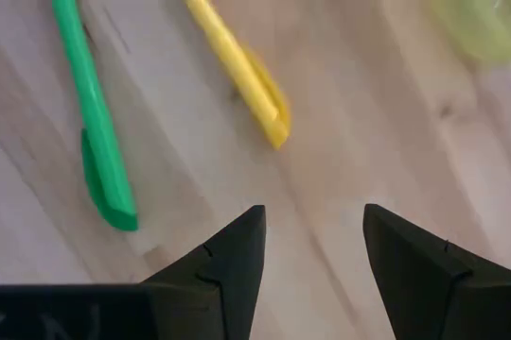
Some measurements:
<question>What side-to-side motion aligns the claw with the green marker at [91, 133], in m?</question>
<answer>From here, 0.106 m to the left.</answer>
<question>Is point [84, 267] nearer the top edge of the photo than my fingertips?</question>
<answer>No.</answer>
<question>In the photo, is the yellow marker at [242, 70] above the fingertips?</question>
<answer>Yes.</answer>
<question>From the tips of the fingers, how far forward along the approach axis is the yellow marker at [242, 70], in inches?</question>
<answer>2.4 in along the approach axis.</answer>
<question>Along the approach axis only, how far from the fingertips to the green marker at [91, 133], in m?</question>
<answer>Roughly 0.045 m ahead of the tips.</answer>
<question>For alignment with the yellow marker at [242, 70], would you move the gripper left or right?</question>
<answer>Going by the photo, left.</answer>
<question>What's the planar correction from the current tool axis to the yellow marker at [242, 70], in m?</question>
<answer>Go 0.036 m to the left and 0.049 m up.</answer>
